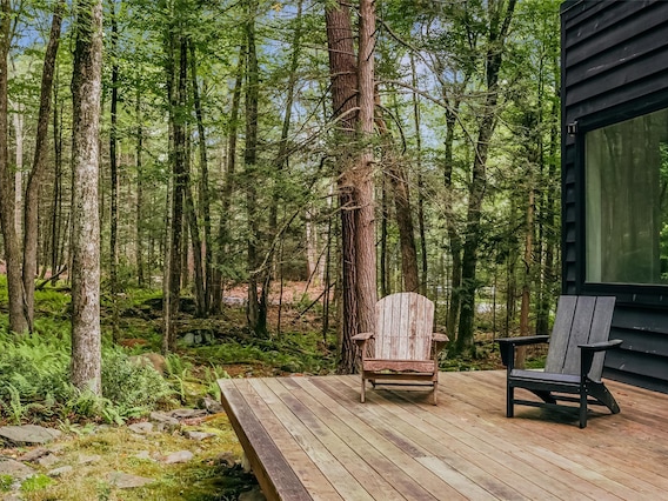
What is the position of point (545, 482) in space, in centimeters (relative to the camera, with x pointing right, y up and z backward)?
(89, -98, -247)

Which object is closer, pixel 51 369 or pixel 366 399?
pixel 366 399

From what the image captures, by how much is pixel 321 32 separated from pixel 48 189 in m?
15.0

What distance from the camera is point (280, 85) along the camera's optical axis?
6.73 m

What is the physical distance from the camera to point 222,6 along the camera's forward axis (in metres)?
8.54

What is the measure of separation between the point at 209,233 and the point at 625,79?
850 cm

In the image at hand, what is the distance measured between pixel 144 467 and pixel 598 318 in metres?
3.42

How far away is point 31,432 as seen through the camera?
505 cm

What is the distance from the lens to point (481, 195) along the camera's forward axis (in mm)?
8332

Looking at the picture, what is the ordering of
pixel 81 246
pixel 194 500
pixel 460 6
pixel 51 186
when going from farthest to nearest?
pixel 51 186 > pixel 460 6 > pixel 81 246 > pixel 194 500

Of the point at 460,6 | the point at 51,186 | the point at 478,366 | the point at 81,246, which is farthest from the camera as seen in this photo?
the point at 51,186

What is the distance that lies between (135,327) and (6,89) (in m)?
4.78

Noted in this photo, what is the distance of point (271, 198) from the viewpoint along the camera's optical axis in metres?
6.37

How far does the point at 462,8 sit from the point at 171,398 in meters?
5.86

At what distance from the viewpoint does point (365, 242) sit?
635 centimetres

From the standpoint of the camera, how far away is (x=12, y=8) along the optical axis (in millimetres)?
8920

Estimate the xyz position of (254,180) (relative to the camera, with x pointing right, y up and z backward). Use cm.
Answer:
(-87, 77, -644)

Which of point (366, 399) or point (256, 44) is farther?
point (256, 44)

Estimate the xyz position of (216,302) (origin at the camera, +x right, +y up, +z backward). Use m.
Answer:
(-2.62, -1.17, -13.20)

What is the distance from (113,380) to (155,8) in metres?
5.71

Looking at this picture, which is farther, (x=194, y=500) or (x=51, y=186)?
(x=51, y=186)

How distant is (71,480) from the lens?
3957 mm

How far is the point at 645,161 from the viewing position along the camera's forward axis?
484cm
